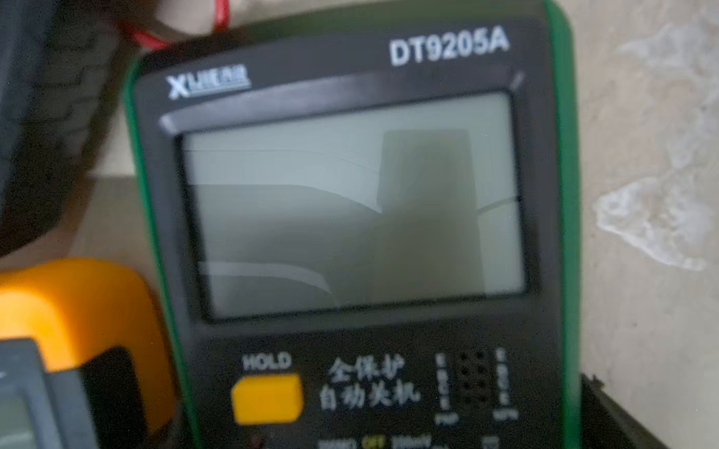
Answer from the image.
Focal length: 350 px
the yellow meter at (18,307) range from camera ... 78mm
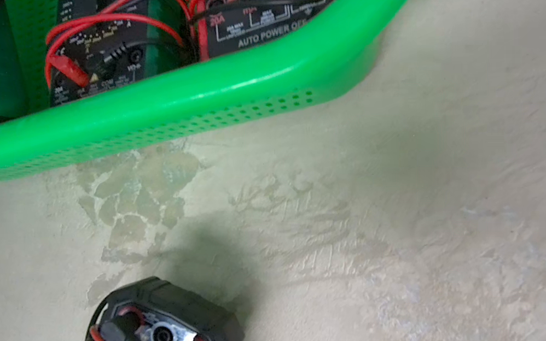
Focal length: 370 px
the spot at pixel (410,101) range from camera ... 199mm
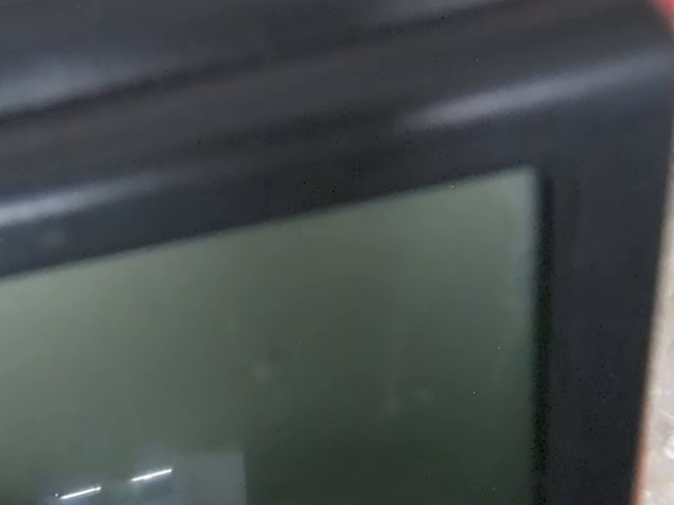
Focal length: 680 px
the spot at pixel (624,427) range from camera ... 57mm
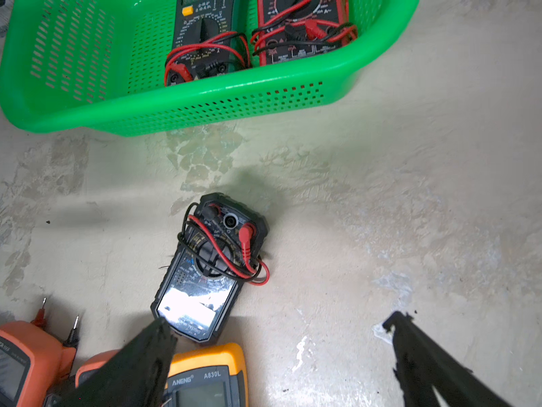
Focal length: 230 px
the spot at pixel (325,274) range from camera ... 213mm
